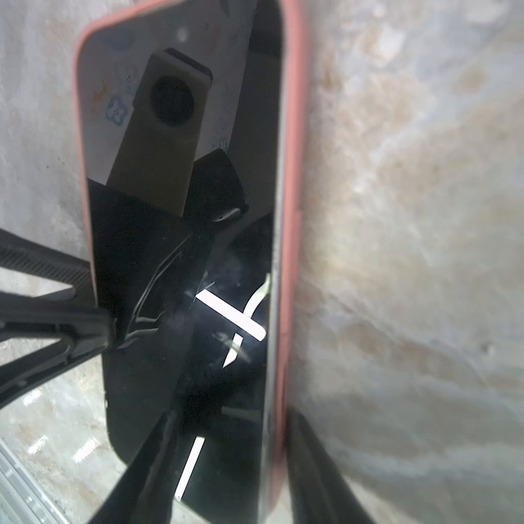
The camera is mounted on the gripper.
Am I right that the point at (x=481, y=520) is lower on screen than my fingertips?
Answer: yes
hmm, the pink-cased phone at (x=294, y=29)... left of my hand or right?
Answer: right
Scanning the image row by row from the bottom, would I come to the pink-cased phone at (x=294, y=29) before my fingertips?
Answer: no
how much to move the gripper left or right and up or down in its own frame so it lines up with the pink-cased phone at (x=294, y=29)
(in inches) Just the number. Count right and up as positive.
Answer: [0.6, 4.0]
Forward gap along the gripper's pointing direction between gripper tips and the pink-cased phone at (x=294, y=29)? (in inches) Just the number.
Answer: 0.7
